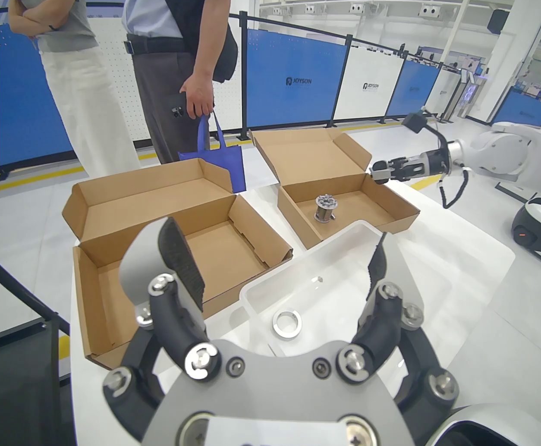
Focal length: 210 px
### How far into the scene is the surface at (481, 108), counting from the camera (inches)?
146.3

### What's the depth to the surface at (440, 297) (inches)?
16.2

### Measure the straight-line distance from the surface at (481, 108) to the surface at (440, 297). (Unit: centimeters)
564.6

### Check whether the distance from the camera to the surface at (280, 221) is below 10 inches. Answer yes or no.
no

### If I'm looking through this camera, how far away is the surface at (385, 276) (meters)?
0.090

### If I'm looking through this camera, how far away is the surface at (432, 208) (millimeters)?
647

